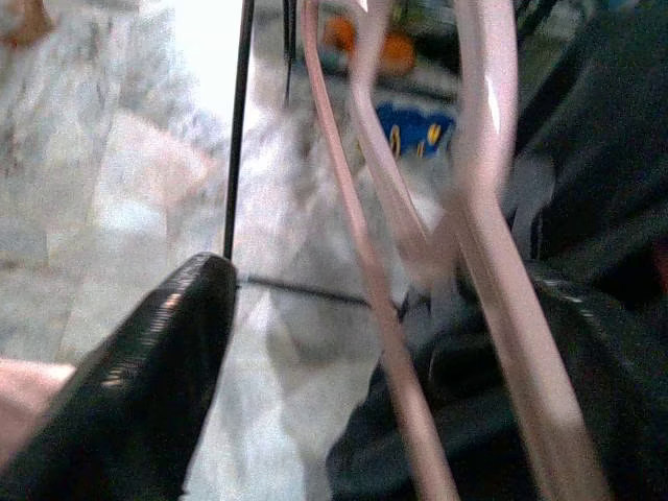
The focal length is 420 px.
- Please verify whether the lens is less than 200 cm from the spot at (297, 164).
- yes
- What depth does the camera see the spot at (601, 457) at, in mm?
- 71 mm
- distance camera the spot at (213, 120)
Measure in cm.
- 113 cm
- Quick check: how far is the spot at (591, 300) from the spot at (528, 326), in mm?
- 13 mm
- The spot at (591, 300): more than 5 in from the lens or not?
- no
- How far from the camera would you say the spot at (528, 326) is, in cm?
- 8 cm
